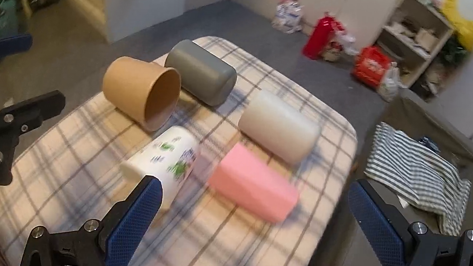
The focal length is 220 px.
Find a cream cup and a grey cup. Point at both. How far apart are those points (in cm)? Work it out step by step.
Cream cup: pixel (278, 132), depth: about 29.1 cm
Grey cup: pixel (202, 77), depth: about 31.5 cm
Gap in the image plane: about 13.2 cm
Depth gap = 31.5 - 29.1 = 2.4 cm
Total distance = sqrt(gap in the image plane^2 + depth gap^2) = sqrt(13.2^2 + 2.4^2) = 13.4 cm
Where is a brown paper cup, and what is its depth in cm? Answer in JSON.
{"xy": [140, 92], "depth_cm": 24.3}
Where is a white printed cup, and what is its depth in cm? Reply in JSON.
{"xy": [165, 161], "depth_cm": 21.5}
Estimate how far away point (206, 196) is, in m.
0.27
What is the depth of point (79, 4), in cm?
119.6
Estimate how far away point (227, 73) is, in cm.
32.3
